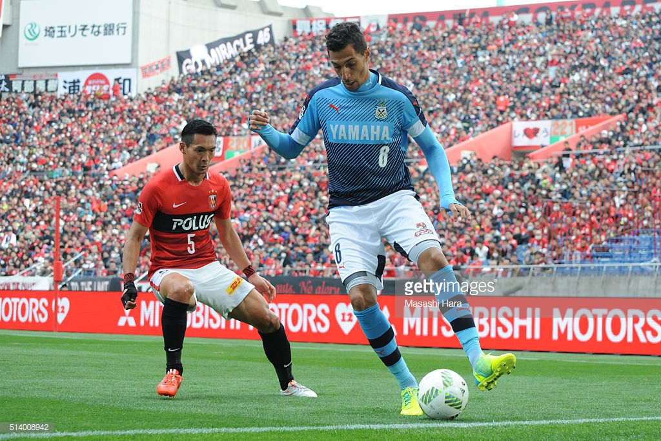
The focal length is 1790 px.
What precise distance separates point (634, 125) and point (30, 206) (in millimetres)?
23132

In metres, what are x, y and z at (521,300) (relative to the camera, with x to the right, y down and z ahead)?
(3.30, 1.38, 30.91)

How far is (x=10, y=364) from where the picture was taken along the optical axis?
20906mm

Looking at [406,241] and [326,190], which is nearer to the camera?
[406,241]

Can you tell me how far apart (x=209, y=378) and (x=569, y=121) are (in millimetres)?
43141

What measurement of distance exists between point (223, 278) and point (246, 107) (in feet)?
212

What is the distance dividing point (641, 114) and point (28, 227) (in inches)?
824

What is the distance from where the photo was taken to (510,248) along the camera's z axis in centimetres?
4131

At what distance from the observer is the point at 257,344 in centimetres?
3487

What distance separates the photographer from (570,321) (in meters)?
29.8

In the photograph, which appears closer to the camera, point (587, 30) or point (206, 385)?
point (206, 385)

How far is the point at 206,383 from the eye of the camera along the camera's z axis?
17.5 metres

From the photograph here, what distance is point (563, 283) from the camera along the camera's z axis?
114ft

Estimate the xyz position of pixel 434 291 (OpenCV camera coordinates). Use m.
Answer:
(0.67, 0.46, 11.60)

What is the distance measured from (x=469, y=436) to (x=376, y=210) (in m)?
3.29

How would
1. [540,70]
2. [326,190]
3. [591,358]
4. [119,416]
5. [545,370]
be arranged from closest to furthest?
[119,416]
[545,370]
[591,358]
[326,190]
[540,70]

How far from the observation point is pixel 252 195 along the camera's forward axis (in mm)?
57406

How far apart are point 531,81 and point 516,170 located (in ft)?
60.1

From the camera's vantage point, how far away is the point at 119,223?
5753cm

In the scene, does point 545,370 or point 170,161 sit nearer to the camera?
point 545,370

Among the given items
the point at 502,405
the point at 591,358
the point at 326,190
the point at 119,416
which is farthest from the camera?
the point at 326,190

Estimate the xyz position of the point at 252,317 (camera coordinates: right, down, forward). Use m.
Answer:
(-0.66, 0.82, 15.12)

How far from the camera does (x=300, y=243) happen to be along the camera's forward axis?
1908 inches
